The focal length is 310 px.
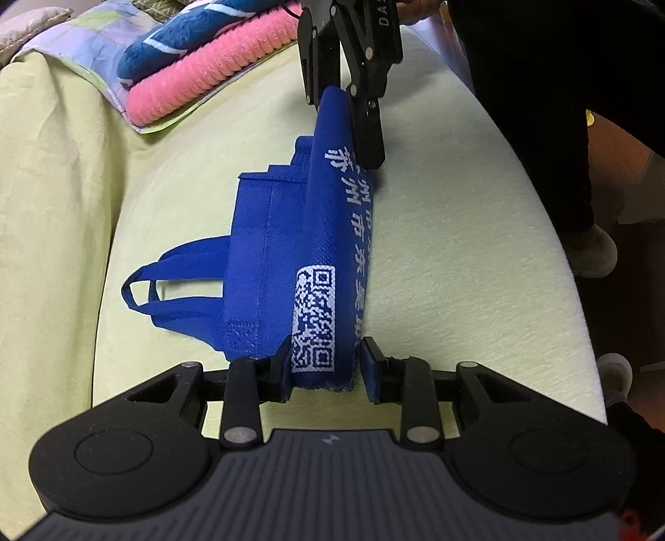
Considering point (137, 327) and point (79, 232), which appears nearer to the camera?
point (137, 327)

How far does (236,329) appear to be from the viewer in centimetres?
19.4

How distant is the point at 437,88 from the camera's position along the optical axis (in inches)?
9.24

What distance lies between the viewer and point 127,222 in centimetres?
42.2

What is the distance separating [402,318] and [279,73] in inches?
16.29

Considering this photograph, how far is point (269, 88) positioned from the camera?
0.379 meters

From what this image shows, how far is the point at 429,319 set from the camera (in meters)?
0.164

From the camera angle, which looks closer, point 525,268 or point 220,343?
point 525,268

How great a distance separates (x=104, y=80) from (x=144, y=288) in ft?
1.648

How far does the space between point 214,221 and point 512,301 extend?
0.272 m

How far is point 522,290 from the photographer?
0.146 meters

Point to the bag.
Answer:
(266, 257)

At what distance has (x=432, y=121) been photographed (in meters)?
0.220

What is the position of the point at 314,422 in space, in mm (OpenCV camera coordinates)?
(-13, 91, 170)

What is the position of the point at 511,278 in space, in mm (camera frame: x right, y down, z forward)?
(98, 4, 152)

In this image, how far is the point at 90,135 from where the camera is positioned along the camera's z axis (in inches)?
15.23

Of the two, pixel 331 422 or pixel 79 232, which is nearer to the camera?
pixel 331 422

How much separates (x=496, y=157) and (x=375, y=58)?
109 millimetres
